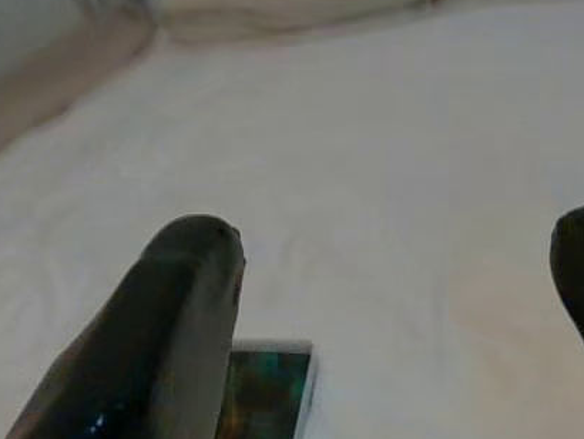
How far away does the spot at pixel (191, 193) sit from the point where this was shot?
About 55.4 cm from the camera.
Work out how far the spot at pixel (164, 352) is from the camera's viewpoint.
I'd estimate 6.7 cm.
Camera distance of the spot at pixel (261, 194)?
Roughly 52.2 cm.
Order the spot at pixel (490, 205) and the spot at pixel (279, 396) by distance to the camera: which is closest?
The nearer one is the spot at pixel (279, 396).
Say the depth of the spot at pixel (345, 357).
Estimated at 33.2 cm.
